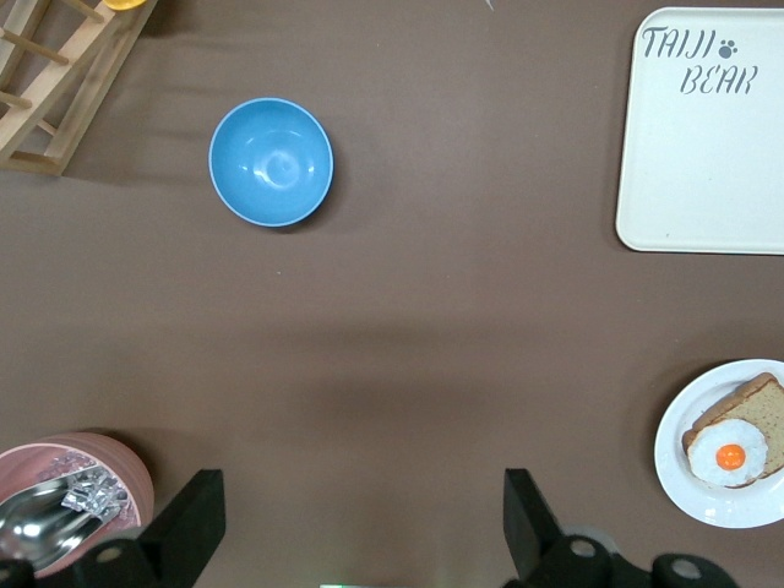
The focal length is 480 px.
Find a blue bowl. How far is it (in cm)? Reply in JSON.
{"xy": [271, 152], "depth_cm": 54.4}
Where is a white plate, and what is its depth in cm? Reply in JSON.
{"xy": [755, 505], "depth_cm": 58.8}
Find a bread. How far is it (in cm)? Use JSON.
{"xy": [755, 403], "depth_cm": 55.9}
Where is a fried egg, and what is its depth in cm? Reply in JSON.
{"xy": [728, 452], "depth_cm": 57.3}
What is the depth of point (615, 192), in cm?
55.7
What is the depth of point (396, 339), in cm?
59.1
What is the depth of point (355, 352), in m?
0.594
